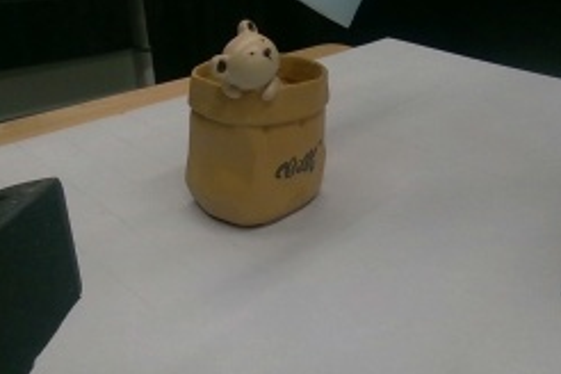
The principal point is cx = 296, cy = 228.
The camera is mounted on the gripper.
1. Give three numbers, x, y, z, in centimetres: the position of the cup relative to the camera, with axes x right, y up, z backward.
(-2.1, 4.2, -25.3)
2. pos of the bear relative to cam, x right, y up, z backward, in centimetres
(-2.5, 7.7, -22.4)
